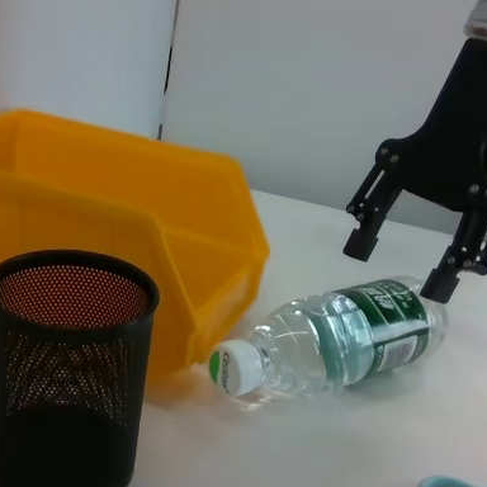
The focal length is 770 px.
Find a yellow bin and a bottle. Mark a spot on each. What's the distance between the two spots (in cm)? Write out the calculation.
Yellow bin: pixel (5, 184), depth ≈ 44.9 cm
Bottle: pixel (332, 339), depth ≈ 46.6 cm
Gap across the image ≈ 21.4 cm
Depth gap = 46.6 - 44.9 = 1.7 cm
Total distance = sqrt(gap across the image^2 + depth gap^2) = sqrt(21.4^2 + 1.7^2) = 21.5 cm
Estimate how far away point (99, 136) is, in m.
0.56
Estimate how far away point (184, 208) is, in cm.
54.8
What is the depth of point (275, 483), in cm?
41.1
